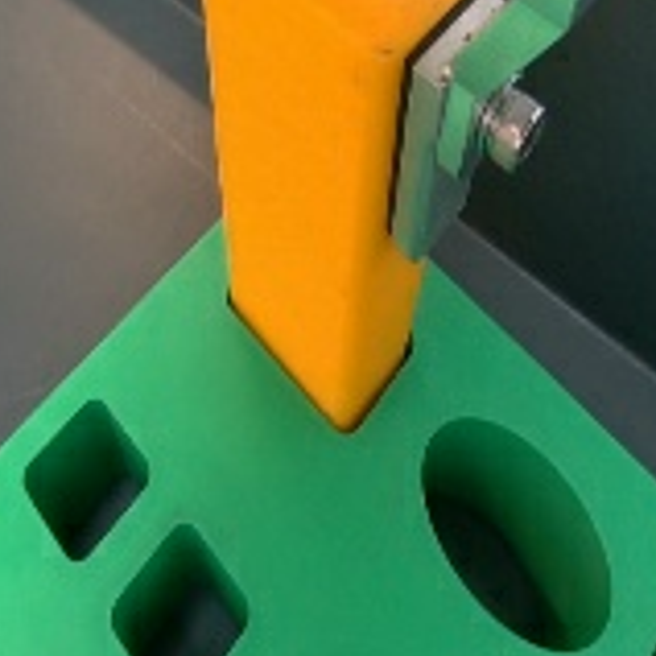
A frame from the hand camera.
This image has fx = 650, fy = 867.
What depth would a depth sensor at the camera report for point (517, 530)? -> approximately 8.7 inches
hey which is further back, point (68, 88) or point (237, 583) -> point (68, 88)
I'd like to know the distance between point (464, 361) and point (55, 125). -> approximately 7.9 inches
